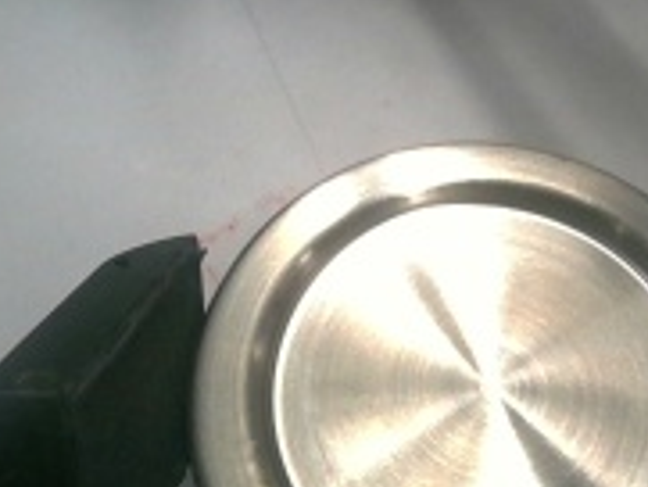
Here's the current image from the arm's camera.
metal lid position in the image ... x=488, y=410
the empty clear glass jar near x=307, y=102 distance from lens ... no empty clear glass jar in view
